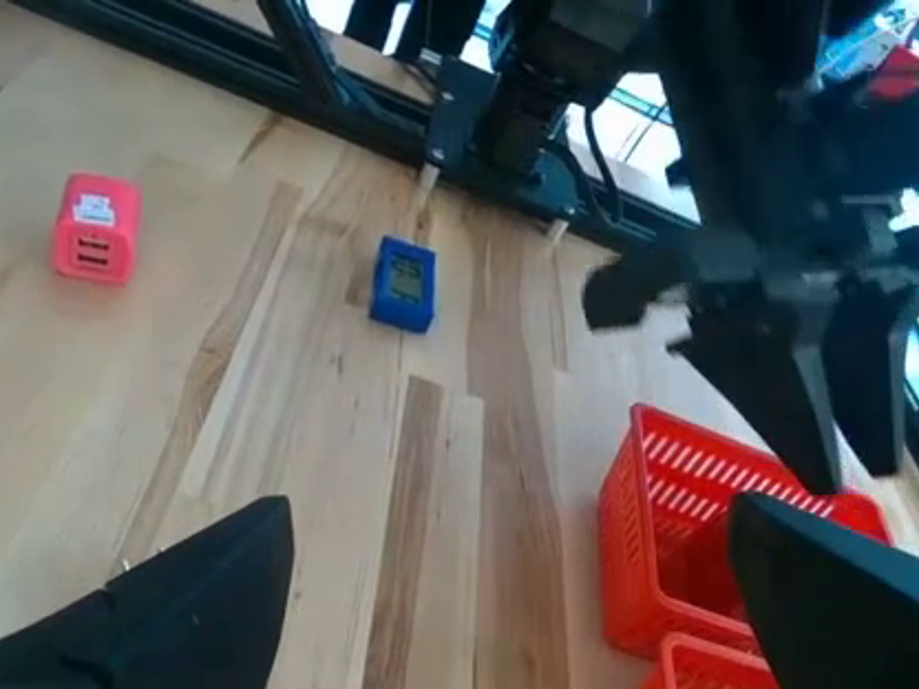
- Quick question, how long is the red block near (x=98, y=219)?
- Around 2.0 in
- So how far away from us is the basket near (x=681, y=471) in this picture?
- Around 14.7 in
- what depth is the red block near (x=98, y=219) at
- Around 12.8 in
